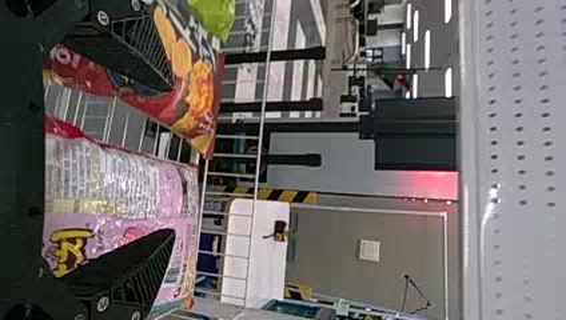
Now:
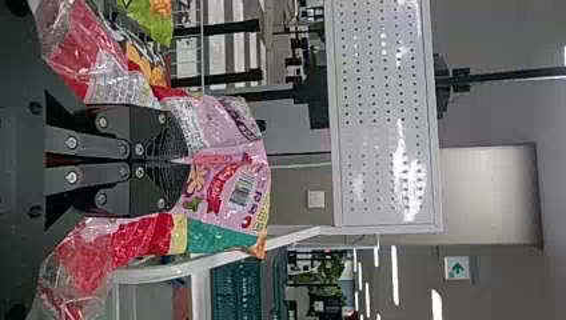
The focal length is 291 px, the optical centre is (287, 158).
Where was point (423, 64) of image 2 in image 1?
out of view
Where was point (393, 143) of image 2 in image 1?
out of view
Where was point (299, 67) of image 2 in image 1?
[354, 104]
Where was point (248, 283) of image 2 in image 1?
out of view
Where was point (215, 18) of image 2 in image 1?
[278, 47]
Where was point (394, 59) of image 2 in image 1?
out of view
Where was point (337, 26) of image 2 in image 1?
[477, 21]
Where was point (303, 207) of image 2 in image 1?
[354, 258]
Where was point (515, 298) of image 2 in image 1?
out of view
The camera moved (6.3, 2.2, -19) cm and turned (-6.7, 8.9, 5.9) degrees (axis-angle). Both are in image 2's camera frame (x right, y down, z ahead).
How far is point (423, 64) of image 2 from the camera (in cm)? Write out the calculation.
Same point in image 1: out of view, so can't triangulate
Depth by eye: about 53.6 cm
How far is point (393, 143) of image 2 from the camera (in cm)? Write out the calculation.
Same point in image 1: out of view, so can't triangulate
Depth by eye: about 52.8 cm
